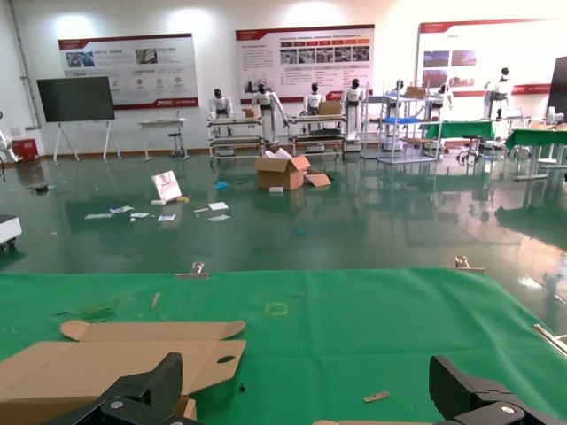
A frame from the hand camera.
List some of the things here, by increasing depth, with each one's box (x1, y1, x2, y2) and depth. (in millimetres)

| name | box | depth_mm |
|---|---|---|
| open cardboard box | [0, 321, 246, 425] | 420 |
| metal binder clip | [175, 261, 209, 279] | 802 |
| white paper bag | [151, 171, 182, 202] | 4103 |
| white humanoid robot | [483, 67, 513, 120] | 6216 |
| white humanoid robot | [425, 83, 453, 120] | 6370 |
| black television screen | [37, 76, 115, 122] | 6460 |
| red box | [12, 139, 38, 162] | 6466 |
| white humanoid robot | [341, 78, 365, 143] | 6814 |
| white humanoid robot | [303, 82, 326, 132] | 6858 |
| white humanoid robot | [209, 89, 235, 137] | 6898 |
| white humanoid robot | [252, 83, 287, 143] | 6922 |
| black stool | [168, 132, 189, 158] | 7204 |

